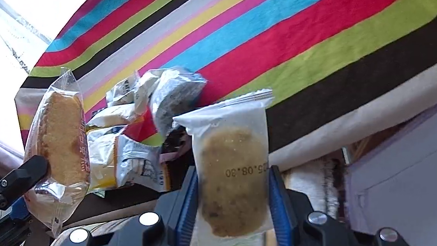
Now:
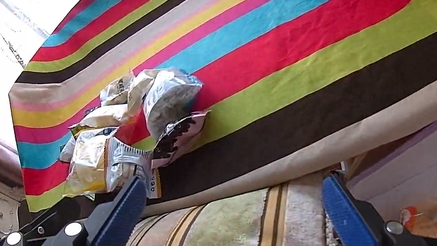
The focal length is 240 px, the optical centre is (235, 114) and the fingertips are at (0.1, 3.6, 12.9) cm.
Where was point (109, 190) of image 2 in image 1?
[119, 185]
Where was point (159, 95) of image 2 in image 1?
[165, 93]
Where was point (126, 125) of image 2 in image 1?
[134, 123]
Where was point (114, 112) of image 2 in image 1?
[121, 111]
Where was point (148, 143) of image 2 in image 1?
[156, 139]
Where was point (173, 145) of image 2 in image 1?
[180, 140]
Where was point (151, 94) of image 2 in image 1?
[157, 92]
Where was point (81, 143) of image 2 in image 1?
[90, 142]
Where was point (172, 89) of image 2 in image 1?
[177, 86]
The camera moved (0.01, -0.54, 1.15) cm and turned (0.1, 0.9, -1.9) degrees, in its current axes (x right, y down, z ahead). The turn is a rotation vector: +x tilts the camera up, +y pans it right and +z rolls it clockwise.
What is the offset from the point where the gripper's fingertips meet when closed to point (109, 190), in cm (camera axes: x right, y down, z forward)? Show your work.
In image 1: (119, 185)
Lens distortion: too large to triangulate
Depth ≈ 20.5 cm
Right of the camera ≈ -12.4 cm
Down from the camera ≈ 7.5 cm
From the fingertips = (right, down, depth) - fingertips = (-12.4, 7.5, 20.5) - (0.1, 3.6, 12.9) = (-12.5, 3.9, 7.6) cm
Between the fingers? no
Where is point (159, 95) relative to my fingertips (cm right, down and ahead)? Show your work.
In image 1: (165, 93)
Lens distortion: small
Without the rotation = (165, 93) rotated by (-0.1, -0.9, 1.9) degrees = (162, 91)
Parallax in y = 91 - 95 = -4 px, too small to triangulate
Depth ≈ 24.4 cm
Right of the camera ≈ -8.0 cm
Down from the camera ≈ -2.0 cm
From the fingertips = (right, down, depth) - fingertips = (-8.0, -2.0, 24.4) - (0.1, 3.6, 12.9) = (-8.1, -5.6, 11.5) cm
Between the fingers? no
